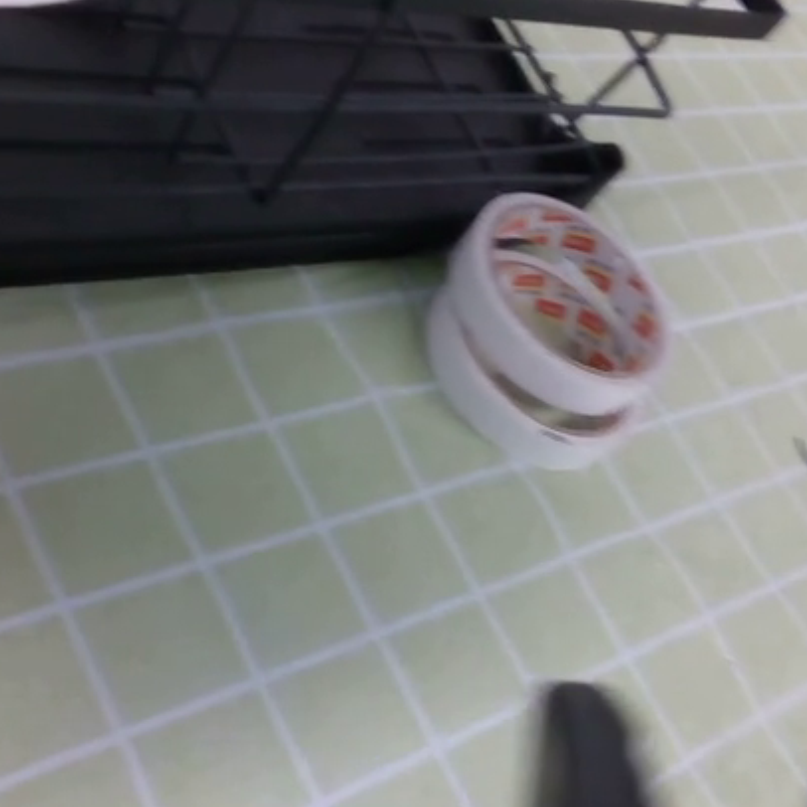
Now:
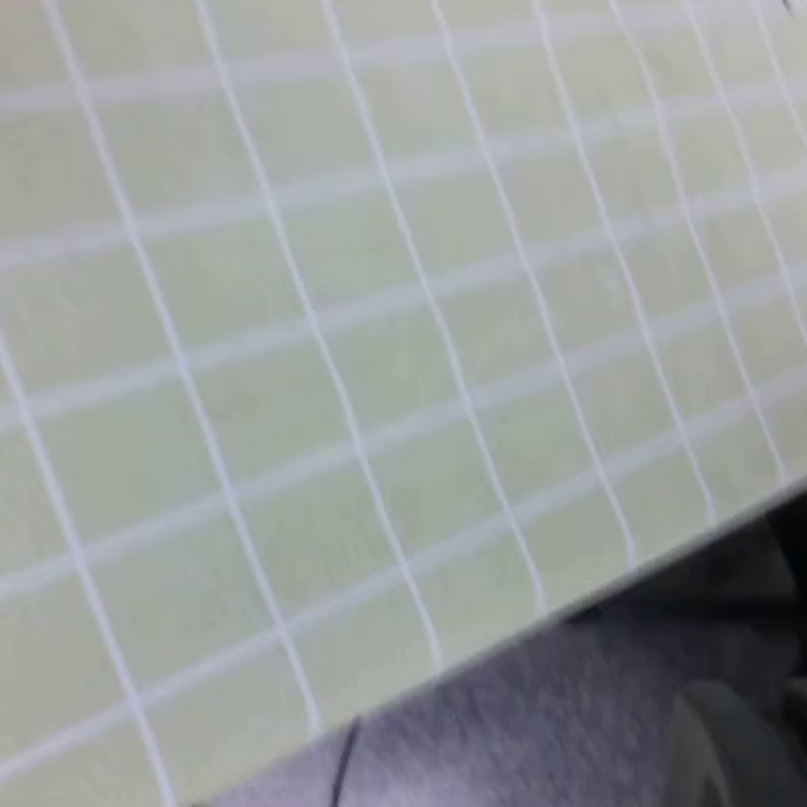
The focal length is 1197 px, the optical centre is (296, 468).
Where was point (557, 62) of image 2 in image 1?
[593, 583]
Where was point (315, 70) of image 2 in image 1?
[350, 646]
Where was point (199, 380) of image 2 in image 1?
out of view
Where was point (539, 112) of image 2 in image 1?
[583, 638]
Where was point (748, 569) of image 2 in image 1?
out of view
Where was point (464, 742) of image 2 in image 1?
out of view
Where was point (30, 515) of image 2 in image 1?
out of view
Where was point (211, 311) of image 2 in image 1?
out of view
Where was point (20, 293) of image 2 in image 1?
out of view
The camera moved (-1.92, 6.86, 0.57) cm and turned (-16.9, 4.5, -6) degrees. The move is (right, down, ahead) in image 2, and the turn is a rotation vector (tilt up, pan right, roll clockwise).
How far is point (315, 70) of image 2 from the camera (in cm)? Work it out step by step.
Same point in image 1: (350, 646)
Lens distortion: small
Without the rotation = (350, 646) rotated by (16.9, -4.5, 6) degrees = (255, 291)
Shift in y = 291 - 70 = 221 px
Pixels from centre = 291 - 468 = -177 px
Depth = (focal length * move down - pixels from centre * move ahead) / shift = (1197 * 6.86 - (-177) * 0.57) / 221 = (8211.42 - (-100.89)) / 221 = 8312.31 / 221 = 37.6 cm
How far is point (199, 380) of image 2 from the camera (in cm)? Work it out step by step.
Same point in image 1: out of view, so can't triangulate
Estimated depth ≈ 33.3 cm
